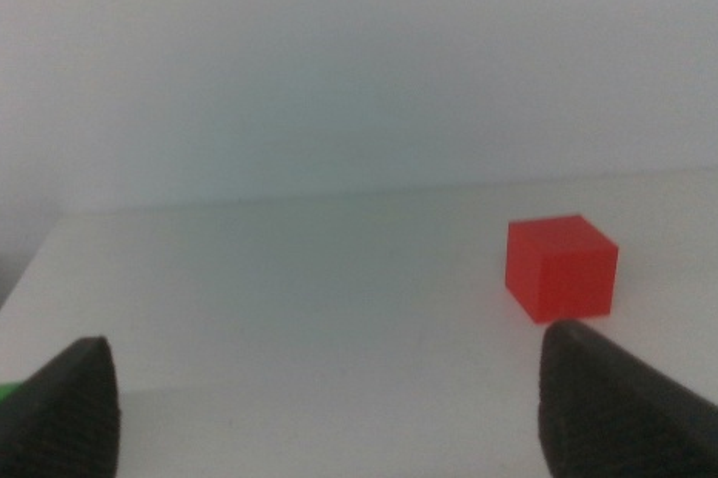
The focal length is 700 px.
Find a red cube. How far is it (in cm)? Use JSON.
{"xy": [561, 269], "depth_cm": 43.9}
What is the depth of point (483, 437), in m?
0.367
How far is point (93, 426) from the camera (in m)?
0.104
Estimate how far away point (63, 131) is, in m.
0.636
